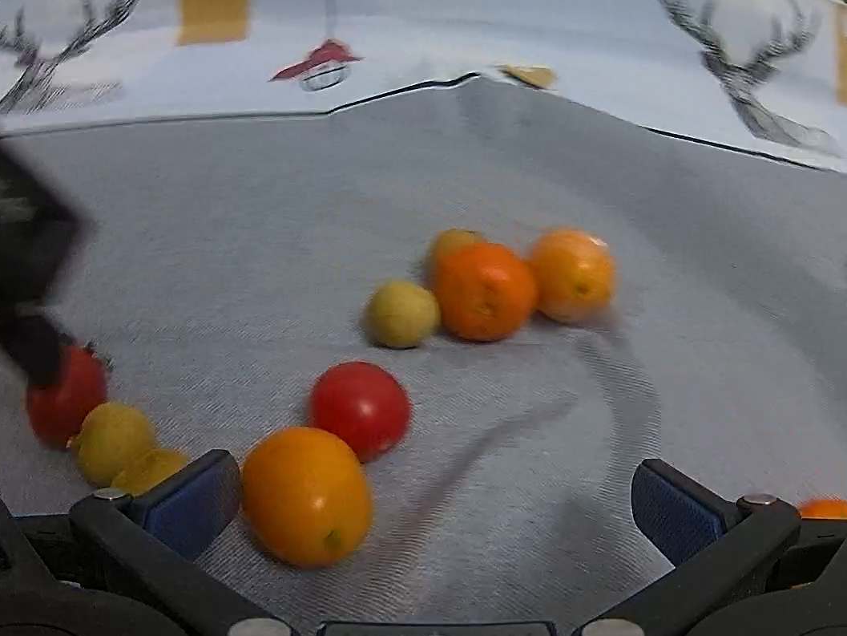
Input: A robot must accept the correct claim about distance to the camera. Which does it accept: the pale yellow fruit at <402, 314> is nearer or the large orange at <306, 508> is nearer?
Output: the large orange is nearer
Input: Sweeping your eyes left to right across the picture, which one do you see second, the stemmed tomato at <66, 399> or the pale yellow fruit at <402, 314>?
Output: the pale yellow fruit
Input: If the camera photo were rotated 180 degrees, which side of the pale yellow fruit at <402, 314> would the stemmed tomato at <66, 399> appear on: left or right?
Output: right
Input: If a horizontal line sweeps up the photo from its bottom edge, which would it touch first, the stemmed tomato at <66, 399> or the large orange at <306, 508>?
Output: the large orange
